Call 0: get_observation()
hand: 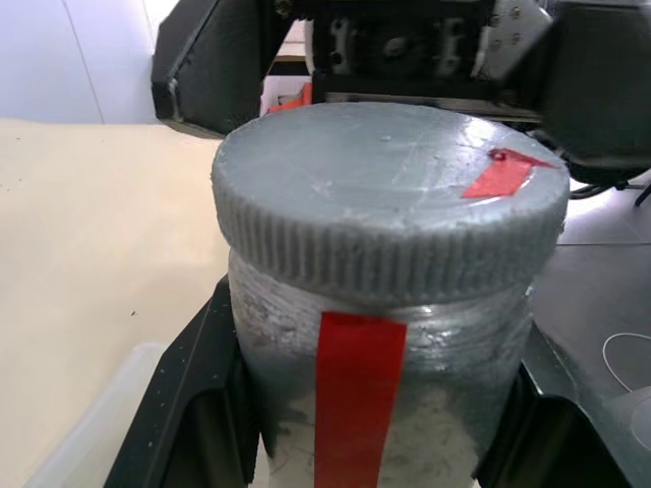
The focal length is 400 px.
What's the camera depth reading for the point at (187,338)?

66 millimeters

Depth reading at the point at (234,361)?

62 millimeters

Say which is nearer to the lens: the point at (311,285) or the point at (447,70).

the point at (311,285)

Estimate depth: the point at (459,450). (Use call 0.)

61 millimeters

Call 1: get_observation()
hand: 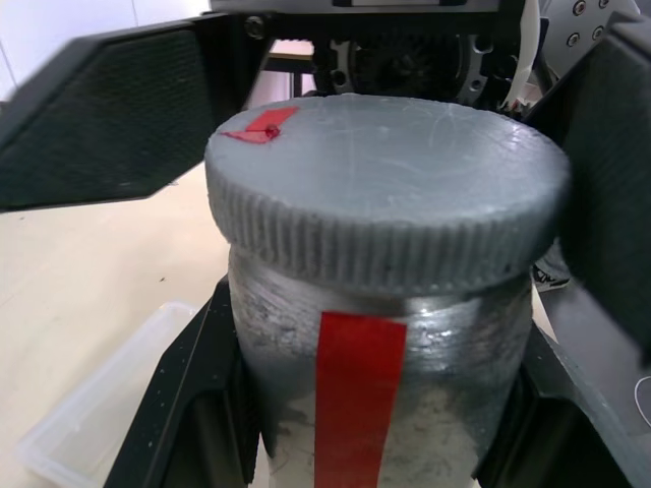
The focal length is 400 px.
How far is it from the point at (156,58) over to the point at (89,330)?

276 millimeters

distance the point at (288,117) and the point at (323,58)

49 millimeters

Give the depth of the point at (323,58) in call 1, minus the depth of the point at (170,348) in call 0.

40 millimeters

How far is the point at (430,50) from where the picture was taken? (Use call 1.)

100 millimeters

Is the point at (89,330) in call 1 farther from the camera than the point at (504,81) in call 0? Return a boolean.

true

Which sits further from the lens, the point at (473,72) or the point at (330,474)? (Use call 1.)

the point at (473,72)

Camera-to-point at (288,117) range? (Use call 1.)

64 millimeters

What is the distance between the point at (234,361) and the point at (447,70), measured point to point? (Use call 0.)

90 millimeters

